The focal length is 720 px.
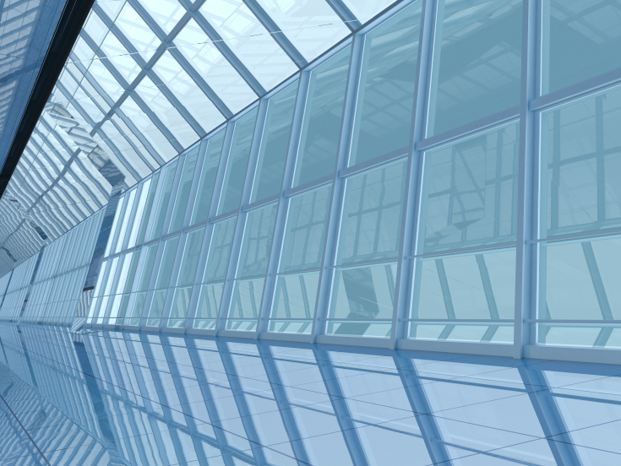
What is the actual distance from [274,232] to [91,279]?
37.8 ft

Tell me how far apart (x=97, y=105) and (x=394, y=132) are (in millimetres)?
32324

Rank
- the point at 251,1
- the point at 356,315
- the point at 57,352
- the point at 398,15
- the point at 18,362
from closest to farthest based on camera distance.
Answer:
the point at 251,1 < the point at 18,362 < the point at 57,352 < the point at 356,315 < the point at 398,15

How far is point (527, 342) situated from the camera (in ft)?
22.0

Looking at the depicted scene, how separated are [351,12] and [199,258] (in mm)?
7670

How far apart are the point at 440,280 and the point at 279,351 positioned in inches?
1308

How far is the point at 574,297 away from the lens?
158ft

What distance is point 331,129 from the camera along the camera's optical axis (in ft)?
128

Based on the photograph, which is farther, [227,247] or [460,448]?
[227,247]

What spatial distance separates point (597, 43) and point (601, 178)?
32.9ft

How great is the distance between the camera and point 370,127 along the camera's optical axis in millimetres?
41114

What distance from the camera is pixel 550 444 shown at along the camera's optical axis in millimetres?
3622

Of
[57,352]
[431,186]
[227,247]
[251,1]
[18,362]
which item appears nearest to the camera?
[251,1]

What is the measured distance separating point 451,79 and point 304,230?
17.7 meters

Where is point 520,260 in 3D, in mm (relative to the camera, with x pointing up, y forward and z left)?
(-215, 6788, -1881)

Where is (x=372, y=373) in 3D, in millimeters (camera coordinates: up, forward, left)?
(-1134, 6618, -514)

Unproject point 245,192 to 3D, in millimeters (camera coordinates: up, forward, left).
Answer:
(796, 14312, 1277)

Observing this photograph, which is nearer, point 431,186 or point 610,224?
point 431,186

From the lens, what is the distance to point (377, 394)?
548 centimetres

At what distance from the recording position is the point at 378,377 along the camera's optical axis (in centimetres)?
632

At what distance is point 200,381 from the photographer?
23.9 feet

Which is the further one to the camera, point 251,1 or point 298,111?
point 298,111

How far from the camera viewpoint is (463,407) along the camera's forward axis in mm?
4706
